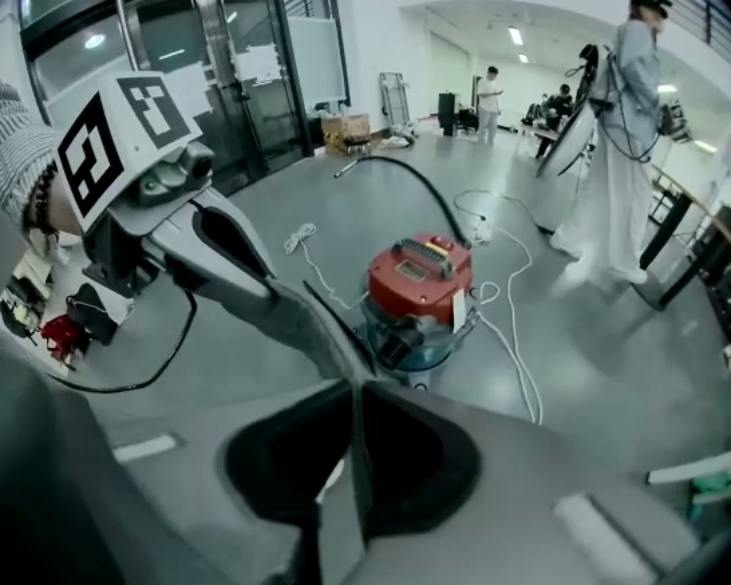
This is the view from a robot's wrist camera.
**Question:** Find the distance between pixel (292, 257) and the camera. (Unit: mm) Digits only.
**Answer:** 1148

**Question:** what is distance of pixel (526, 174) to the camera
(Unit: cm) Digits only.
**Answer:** 182.3

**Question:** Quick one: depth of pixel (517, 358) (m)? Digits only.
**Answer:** 0.703

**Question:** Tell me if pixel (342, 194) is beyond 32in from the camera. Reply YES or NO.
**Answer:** YES

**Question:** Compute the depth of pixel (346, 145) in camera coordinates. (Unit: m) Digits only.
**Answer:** 2.232

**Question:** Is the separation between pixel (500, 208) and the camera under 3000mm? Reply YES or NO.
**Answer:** YES

